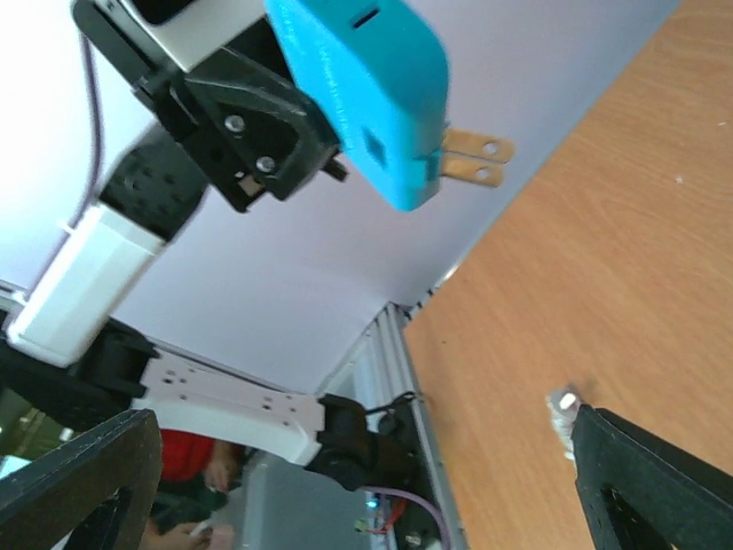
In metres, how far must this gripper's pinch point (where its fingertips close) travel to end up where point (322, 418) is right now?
0.434

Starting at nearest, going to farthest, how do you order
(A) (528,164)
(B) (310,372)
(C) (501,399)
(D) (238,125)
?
(D) (238,125) → (C) (501,399) → (A) (528,164) → (B) (310,372)

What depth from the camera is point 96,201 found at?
0.312 metres

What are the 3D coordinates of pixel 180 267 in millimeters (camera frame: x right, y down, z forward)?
(-304, -7, 746)

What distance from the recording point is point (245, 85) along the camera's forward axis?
0.159m

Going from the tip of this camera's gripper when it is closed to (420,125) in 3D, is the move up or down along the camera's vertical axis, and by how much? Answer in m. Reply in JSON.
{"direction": "up", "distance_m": 0.066}

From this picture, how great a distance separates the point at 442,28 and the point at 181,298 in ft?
1.937

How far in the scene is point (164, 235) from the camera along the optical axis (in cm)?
32.5

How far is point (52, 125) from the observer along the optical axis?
0.568 meters

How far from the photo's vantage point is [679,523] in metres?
0.063

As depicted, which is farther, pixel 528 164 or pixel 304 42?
pixel 528 164

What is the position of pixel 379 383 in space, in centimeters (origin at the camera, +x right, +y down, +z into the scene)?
(2.7, 18.0, 72.8)

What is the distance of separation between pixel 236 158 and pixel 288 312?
621mm

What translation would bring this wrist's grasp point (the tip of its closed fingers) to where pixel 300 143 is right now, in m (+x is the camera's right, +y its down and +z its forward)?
(-0.023, -0.079, 0.064)

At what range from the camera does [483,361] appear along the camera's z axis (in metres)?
0.555

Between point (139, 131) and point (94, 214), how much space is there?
321 mm

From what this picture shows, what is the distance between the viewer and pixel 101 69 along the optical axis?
542 millimetres

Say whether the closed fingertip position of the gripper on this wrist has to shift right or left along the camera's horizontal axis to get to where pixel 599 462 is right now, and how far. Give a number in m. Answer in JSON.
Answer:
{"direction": "right", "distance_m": 0.044}

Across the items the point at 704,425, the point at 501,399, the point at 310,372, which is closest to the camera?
the point at 704,425

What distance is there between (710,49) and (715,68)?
0.100ft

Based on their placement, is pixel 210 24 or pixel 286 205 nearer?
pixel 210 24

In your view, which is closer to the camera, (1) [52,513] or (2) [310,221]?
(1) [52,513]

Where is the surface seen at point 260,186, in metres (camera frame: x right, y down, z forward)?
(-0.052, -0.043, 0.226)

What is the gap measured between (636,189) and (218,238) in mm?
581

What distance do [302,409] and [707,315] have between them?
1.283 feet

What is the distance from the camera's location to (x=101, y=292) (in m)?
0.352

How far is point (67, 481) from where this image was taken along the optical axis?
0.066m
